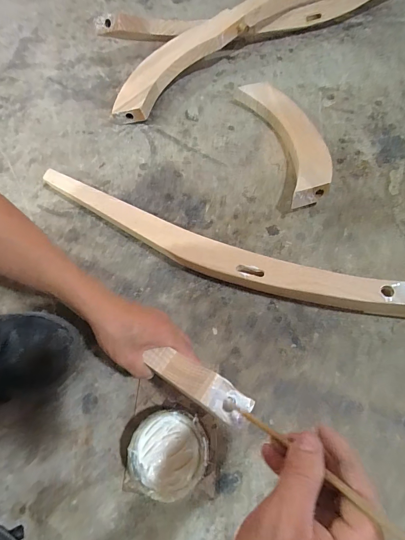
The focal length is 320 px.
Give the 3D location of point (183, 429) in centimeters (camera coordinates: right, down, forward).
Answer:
(-2.2, 18.0, 37.4)

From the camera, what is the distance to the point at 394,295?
0.397 meters

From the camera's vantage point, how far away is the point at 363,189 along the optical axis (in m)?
0.564

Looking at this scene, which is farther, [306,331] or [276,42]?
[276,42]

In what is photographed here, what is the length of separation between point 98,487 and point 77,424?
74mm

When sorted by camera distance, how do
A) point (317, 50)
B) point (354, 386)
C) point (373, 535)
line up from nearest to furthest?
point (373, 535) → point (354, 386) → point (317, 50)

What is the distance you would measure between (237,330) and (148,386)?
0.457 feet

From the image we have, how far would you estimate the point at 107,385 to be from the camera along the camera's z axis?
428mm

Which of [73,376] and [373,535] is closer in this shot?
[373,535]

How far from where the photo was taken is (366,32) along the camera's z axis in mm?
763

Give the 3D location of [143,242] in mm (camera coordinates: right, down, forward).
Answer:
(-96, -45, 523)

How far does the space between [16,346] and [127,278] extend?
170mm

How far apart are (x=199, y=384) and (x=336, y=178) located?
443 millimetres

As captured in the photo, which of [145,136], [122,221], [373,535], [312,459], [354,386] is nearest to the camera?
[373,535]

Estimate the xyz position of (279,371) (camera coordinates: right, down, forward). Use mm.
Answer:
(100, 132, 430)

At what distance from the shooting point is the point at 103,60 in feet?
2.522

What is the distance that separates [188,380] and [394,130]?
615 millimetres

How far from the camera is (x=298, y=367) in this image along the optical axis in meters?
0.431

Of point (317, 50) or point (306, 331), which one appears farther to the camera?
point (317, 50)

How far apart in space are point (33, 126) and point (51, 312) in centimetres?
43.0

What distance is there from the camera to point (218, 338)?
451mm

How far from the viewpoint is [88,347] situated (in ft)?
1.477

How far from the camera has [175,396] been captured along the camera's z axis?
417 mm
